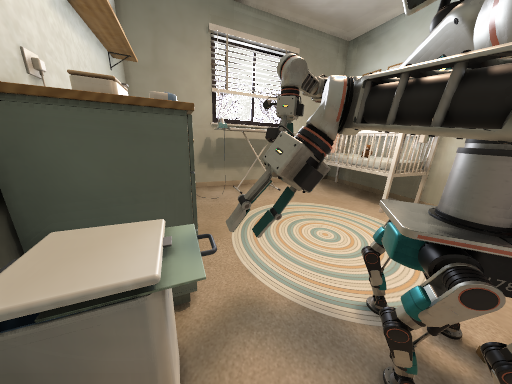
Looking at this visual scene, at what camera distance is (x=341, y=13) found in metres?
2.470

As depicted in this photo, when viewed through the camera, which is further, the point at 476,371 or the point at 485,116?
the point at 476,371

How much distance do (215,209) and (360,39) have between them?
3.567 m

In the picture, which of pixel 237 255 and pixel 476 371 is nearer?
pixel 476 371

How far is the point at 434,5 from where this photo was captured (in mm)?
2124

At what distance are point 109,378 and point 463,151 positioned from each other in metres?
0.987

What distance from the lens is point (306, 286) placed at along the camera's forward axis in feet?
3.285

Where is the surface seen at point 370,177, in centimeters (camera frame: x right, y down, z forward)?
(188.0, -23.8, 298.1)

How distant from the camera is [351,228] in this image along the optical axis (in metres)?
1.696

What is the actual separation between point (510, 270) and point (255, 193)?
2.249ft

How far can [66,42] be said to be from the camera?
92.9 centimetres

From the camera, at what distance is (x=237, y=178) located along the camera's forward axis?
3033mm

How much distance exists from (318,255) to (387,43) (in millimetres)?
3239

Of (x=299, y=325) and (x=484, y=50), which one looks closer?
(x=484, y=50)

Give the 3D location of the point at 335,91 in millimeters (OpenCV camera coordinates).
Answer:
(111, -140, 253)

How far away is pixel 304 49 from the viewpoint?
9.416 ft

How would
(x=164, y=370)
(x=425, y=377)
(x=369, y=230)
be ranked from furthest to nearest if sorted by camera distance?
(x=369, y=230)
(x=425, y=377)
(x=164, y=370)

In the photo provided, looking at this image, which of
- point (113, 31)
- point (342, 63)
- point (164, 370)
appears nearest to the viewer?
point (164, 370)

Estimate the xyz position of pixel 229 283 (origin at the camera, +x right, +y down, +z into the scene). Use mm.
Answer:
(-146, 504, 1000)

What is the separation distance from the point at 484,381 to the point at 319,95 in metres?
1.210

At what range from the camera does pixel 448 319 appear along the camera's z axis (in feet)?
1.436

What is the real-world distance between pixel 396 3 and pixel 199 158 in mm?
3199

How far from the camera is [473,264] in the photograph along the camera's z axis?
0.454 meters
